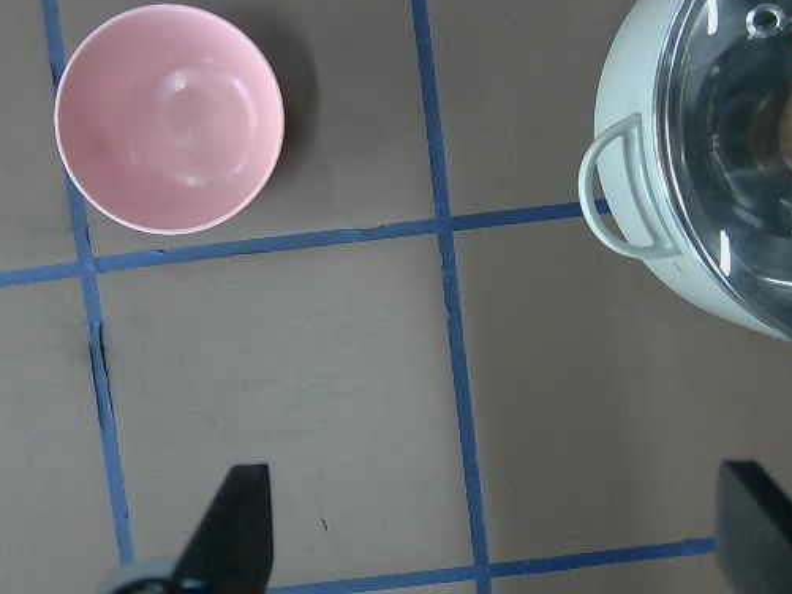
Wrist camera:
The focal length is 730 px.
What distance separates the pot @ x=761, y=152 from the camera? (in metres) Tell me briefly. The depth is 0.401 m.
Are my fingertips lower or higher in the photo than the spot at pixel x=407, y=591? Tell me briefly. In the photo, the fingertips appear higher than the spot at pixel x=407, y=591.
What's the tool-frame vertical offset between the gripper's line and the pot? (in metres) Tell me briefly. Shift 0.067 m up to line up.
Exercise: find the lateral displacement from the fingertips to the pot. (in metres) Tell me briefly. 0.167 m right, roughly.
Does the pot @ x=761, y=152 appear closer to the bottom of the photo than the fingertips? No.
